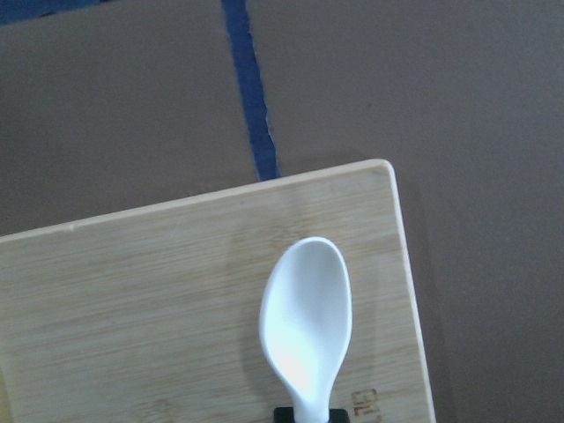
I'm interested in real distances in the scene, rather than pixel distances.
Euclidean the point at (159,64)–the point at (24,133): 6 centimetres.
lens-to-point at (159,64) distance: 16 centimetres.
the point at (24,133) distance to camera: 16 centimetres.
